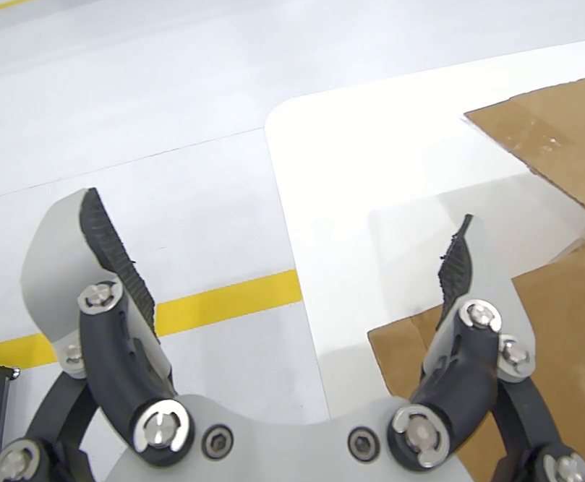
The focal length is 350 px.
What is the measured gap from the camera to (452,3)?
1.508m

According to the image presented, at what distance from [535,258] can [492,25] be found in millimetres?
1617

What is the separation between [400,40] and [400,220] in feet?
4.692

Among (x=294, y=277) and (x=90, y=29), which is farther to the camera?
(x=90, y=29)

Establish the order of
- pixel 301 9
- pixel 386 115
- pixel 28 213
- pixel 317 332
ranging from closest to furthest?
pixel 317 332
pixel 386 115
pixel 28 213
pixel 301 9

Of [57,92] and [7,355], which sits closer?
[7,355]

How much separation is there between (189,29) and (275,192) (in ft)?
3.634

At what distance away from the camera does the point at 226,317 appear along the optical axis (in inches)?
39.37

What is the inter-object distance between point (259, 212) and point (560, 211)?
0.883 m

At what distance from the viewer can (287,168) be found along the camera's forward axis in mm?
373

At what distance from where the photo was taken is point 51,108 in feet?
4.752

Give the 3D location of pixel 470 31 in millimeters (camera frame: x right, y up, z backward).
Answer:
(786, 915, -1413)

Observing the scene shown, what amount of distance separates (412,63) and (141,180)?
3.864ft

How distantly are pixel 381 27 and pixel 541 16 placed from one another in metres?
0.727

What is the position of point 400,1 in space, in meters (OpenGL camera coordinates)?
(0.527, 1.156, -1.547)

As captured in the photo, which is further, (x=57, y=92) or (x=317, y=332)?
(x=57, y=92)

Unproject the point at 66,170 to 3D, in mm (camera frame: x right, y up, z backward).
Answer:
(-874, 269, -1282)

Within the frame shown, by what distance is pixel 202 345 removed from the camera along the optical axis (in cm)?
97.5

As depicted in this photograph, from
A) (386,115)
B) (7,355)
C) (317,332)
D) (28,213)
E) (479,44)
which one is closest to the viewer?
(317,332)

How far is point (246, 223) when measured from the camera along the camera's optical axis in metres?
1.116

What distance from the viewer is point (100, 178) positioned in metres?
1.248

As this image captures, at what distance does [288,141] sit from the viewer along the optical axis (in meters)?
0.389

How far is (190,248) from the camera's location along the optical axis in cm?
109.5
